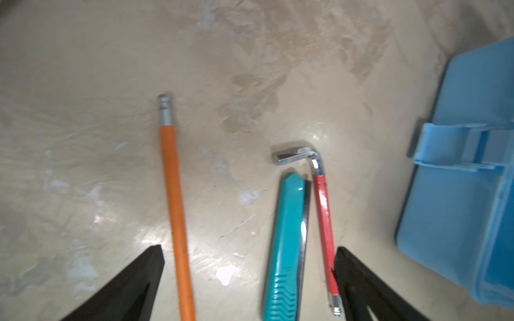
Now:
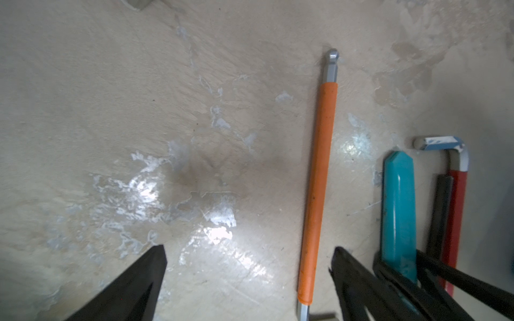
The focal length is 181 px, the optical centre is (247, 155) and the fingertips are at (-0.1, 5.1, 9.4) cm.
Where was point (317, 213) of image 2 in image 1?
[180, 245]
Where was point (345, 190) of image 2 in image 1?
[213, 215]
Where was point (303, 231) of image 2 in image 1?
[175, 263]
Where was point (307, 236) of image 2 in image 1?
[178, 267]
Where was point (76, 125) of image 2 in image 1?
out of view
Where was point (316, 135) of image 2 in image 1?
[164, 175]
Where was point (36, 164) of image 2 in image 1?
out of view
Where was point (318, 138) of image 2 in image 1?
[164, 178]
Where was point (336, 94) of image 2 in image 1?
[174, 134]
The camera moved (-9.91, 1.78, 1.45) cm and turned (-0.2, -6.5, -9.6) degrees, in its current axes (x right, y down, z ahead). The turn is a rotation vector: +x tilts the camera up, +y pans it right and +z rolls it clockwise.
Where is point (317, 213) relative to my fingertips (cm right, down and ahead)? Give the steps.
Same point in image 1: (180, 245)
Lens distortion: small
Corrected for the turn = (180, 245) rotated by (0.2, 6.5, 9.6) degrees = (189, 231)
Parallax in x = 189 − 317 = -128 px
Pixels from centre = 189 − 247 = -58 px
Depth = (focal length × move right − pixels from centre × move ahead) / parallax = (181 × (-9.91) − (-58) × 1.45) / (-128) = (-1793.71 − (-84.1)) / (-128) = -1709.61 / (-128) = 13.4 cm
Right of the camera ≈ 5.2 cm
Down from the camera ≈ 4.1 cm
From the fingertips = (right, down, depth) − fingertips = (5.2, 4.1, 13.4) − (-0.1, 5.1, 9.4) = (5.3, -1.0, 4.0) cm
Would closing now pinch that exact spot? no
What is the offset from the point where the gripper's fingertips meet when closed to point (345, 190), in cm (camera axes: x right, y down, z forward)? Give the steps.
Same point in image 1: (213, 215)
Lens distortion: small
Corrected for the turn = (213, 215) rotated by (0.2, 6.5, 9.6) degrees = (225, 209)
Parallax in x = 225 − 345 = -120 px
Pixels from centre = 225 − 247 = -22 px
Depth = (focal length × move right − pixels from centre × move ahead) / parallax = (181 × (-9.91) − (-22) × 1.45) / (-120) = (-1793.71 − (-31.9)) / (-120) = -1761.81 / (-120) = 14.7 cm
Right of the camera = (x − centre x) × depth / focal length = (345 − 247) × 14.7 / 181 = 8.0 cm
Down from the camera = (y − centre y) × depth / focal length = (190 − 155) × 14.7 / 181 = 2.8 cm
From the fingertips = (right, down, depth) − fingertips = (8.0, 2.8, 14.7) − (-0.1, 5.1, 9.4) = (8.1, -2.3, 5.3) cm
Would closing now pinch that exact spot? no
